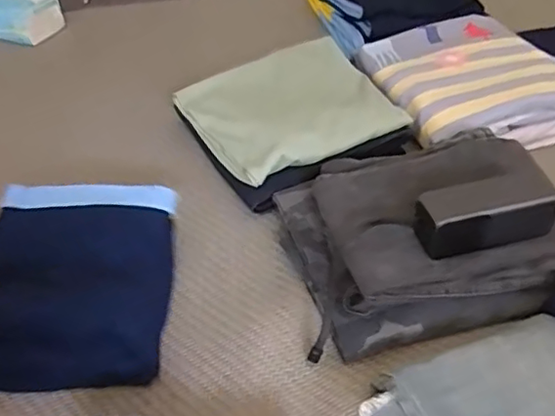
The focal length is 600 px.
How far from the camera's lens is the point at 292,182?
29.76 inches

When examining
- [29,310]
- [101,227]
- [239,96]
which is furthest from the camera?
[239,96]

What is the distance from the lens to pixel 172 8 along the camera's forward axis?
1.255 meters

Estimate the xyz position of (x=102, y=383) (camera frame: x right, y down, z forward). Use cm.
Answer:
(-17.7, 17.6, 58.7)

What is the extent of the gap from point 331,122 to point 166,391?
40.5 cm

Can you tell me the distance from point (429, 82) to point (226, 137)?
12.36 inches

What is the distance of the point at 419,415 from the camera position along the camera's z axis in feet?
1.614

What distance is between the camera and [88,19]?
4.047 ft

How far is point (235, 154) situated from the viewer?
792 millimetres

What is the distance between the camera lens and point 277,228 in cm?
74.2

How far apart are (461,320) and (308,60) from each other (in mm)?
463

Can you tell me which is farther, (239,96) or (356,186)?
(239,96)

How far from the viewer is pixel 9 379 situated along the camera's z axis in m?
0.578

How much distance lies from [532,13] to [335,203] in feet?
2.448

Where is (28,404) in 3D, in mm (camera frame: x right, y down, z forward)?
(-245, 194, 572)

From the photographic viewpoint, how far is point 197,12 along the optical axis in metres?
1.274

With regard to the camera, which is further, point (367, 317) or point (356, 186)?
point (356, 186)

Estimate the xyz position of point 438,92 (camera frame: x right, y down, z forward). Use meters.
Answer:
(0.226, -0.163, 0.856)

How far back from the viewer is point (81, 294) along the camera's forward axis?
1.938 feet

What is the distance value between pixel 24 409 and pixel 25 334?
7.8 centimetres

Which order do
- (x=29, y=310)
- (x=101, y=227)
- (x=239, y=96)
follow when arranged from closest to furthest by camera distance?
(x=29, y=310), (x=101, y=227), (x=239, y=96)

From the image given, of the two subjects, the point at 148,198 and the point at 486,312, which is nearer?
the point at 486,312

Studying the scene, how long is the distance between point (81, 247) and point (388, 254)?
1.062 ft
